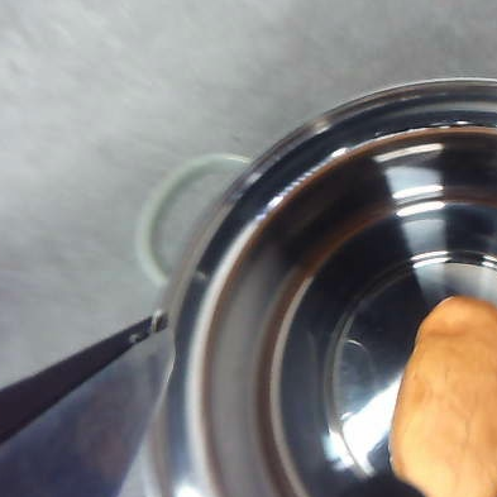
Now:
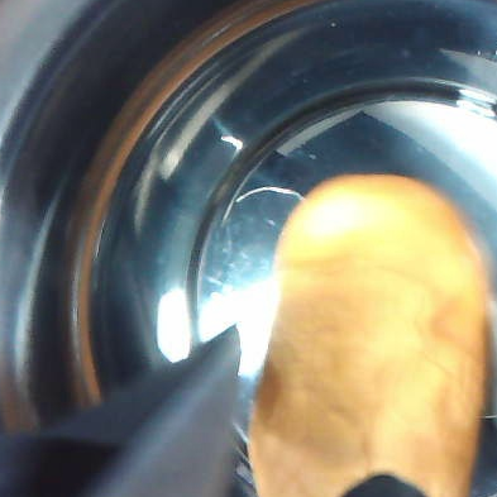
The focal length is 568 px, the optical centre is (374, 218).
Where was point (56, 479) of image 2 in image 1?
on the gripper
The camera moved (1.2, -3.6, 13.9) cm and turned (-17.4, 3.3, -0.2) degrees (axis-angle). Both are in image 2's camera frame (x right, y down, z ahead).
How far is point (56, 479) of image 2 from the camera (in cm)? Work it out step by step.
Same point in image 1: it moves with the camera, so can't triangulate
Depth ≈ 8.3 cm
